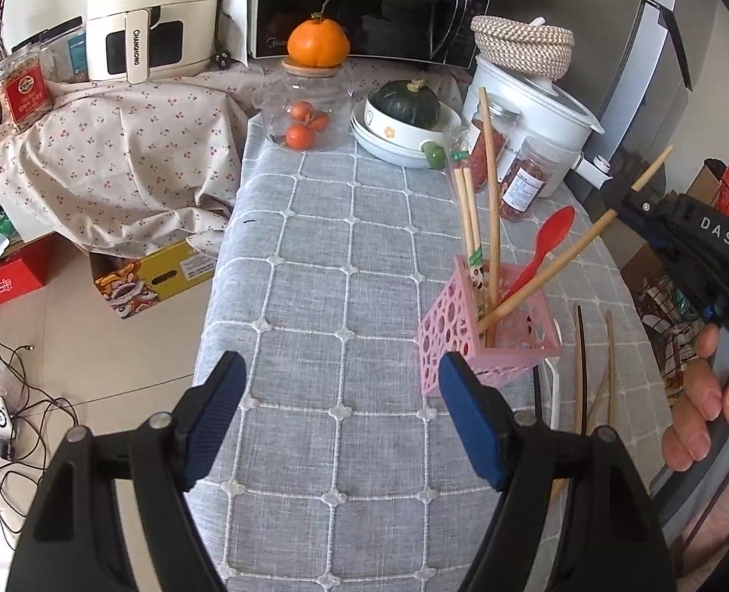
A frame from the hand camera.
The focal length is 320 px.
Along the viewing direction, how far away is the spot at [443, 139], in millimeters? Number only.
383
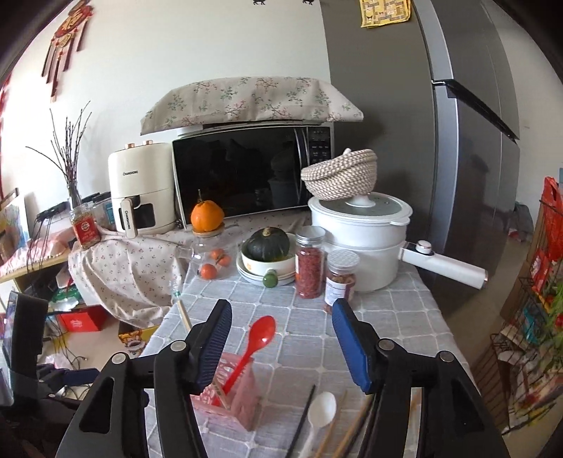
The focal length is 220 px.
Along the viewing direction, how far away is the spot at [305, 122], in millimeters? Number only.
534
